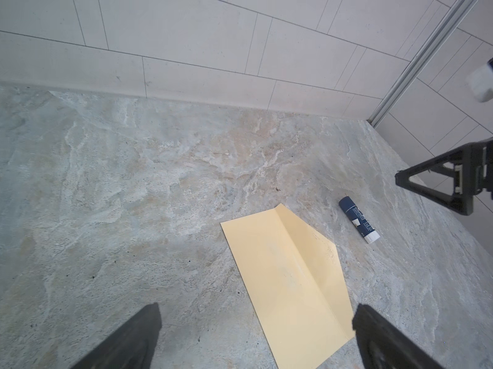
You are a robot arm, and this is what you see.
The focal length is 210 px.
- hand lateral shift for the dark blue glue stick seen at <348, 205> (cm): right: 19.6
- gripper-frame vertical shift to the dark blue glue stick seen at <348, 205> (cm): down: 12.3
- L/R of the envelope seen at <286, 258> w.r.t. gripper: right
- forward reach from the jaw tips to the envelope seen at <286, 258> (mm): 197
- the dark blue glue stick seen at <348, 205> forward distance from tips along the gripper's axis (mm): 315
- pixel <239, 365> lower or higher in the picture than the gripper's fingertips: lower
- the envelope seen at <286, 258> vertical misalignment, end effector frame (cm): down: 14.8
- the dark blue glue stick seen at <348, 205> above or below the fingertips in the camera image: above
